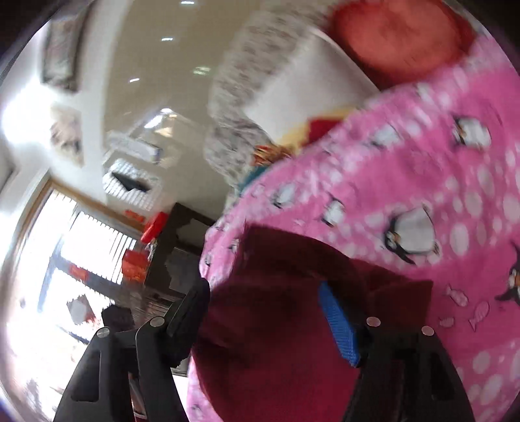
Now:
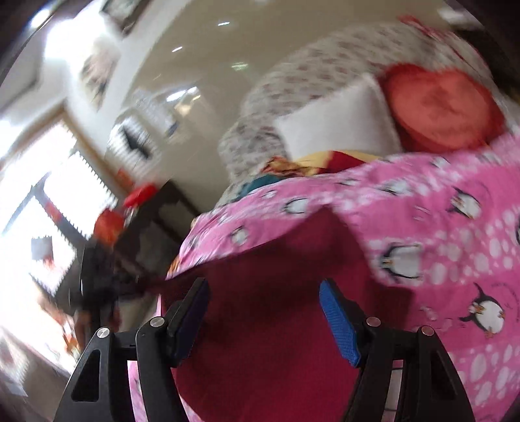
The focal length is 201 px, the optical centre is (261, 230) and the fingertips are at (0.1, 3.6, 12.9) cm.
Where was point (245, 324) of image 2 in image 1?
[259, 337]
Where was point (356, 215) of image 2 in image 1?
[346, 186]
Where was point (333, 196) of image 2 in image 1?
[318, 171]
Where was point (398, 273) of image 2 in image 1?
[408, 250]
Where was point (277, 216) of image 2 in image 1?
[270, 212]
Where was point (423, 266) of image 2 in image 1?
[439, 233]
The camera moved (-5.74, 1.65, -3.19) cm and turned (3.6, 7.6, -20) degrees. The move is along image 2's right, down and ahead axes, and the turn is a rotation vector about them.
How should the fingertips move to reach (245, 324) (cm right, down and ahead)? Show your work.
Match in image 1: (259, 337)
Lens distortion: too large to triangulate
Depth by eye ≈ 21.2 cm
Right of the camera ≈ -1.8 cm
Down from the camera ≈ 10.8 cm
From the fingertips = (right, down, depth) - fingertips = (-1.8, 10.8, 21.2) - (0.1, 3.6, 12.9) = (-1.9, 7.2, 8.3) cm
Is that point where the fingertips would close? no
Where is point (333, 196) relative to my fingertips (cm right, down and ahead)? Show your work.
Match in image 1: (318, 171)
Lens distortion: small
Without the rotation = (318, 171) rotated by (-3.6, -7.6, 20) degrees = (304, 203)
Parallax in x = 304 - 333 = -29 px
Pixels from centre = 304 - 261 = 43 px
Depth = (focal length * move right - pixels from centre * move ahead) / parallax = (201 * (-5.74) - 43 * (-3.19)) / (-29) = (-1153.74 - (-137.17)) / (-29) = -1016.57 / (-29) = 35.1 cm
Right of the camera ≈ 13.3 cm
Down from the camera ≈ -6.4 cm
From the fingertips = (right, down, depth) - fingertips = (13.3, -6.4, 35.1) - (0.1, 3.6, 12.9) = (13.2, -10.0, 22.2) cm
Is that point where the fingertips would close? no
